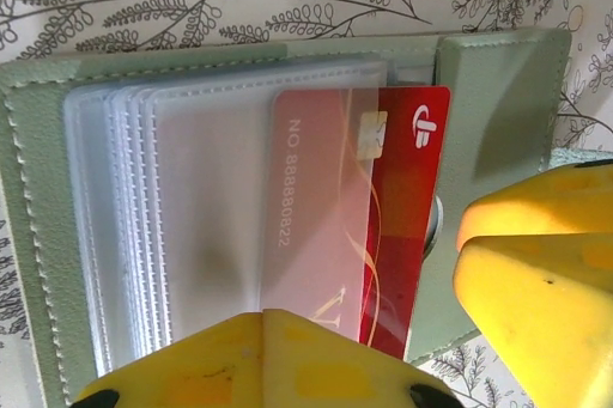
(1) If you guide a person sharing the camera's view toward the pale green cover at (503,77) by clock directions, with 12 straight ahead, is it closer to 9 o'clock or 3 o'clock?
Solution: 3 o'clock
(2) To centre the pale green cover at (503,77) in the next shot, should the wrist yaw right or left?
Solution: right
